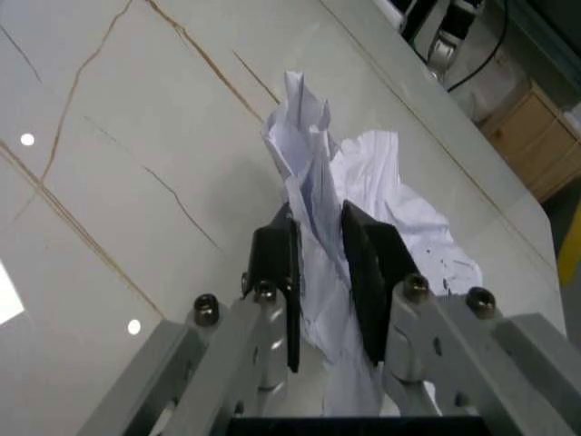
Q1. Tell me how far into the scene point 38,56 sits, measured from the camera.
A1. It's 125 mm away.

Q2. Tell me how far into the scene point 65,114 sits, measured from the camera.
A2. It's 119 mm away.

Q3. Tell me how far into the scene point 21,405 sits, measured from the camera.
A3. It's 75 mm away.

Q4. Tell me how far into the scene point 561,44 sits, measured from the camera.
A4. It's 1405 mm away.

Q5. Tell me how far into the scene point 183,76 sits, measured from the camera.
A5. It's 168 mm away.

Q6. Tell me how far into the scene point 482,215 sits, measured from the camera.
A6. It's 311 mm away.

